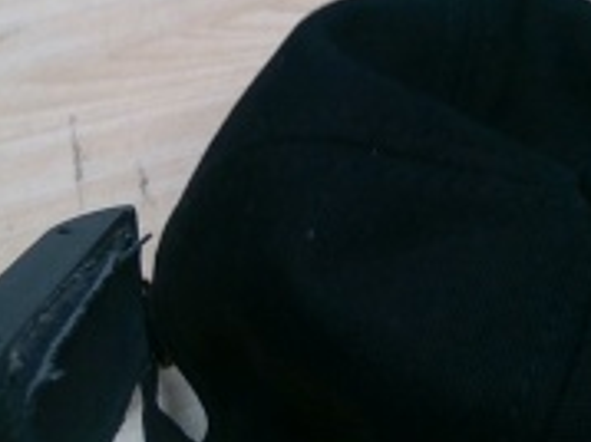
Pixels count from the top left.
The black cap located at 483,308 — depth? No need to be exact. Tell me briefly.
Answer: The black cap located at 483,308 sits 10 cm from the camera.
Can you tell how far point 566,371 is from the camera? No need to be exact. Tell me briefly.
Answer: From the viewpoint of this photo, point 566,371 is 9 cm away.
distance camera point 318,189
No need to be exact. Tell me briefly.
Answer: Looking through the camera, point 318,189 is about 11 cm away.
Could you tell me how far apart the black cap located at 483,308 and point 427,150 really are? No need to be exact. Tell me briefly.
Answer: The Euclidean distance from the black cap located at 483,308 to point 427,150 measures 3 cm.
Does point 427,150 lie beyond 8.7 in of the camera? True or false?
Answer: False.
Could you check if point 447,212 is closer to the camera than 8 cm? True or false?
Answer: False.
